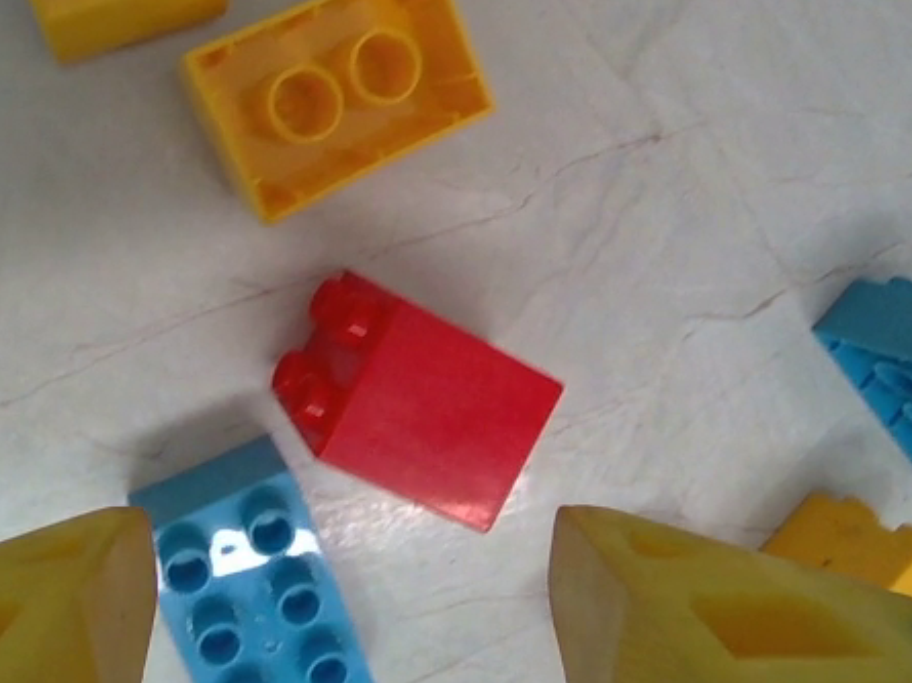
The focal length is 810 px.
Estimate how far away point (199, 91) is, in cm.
13.3
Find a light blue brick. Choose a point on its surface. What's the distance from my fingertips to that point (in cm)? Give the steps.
Where the fingertips would meet: at (351, 551), depth: about 9.3 cm
Light blue brick: at (255, 606), depth: about 15.0 cm
Forward = object depth - fingertip depth = 15.0 - 9.3 = 5.7 cm
Right of the fingertips: about -1.8 cm
Down from the fingertips: about 3.2 cm
Total distance = sqrt(forward^2 + right^2 + down^2) = sqrt(5.7^2 + (-1.8)^2 + 3.2^2) = 6.8 cm
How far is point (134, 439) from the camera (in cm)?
15.9
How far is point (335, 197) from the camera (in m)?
0.164
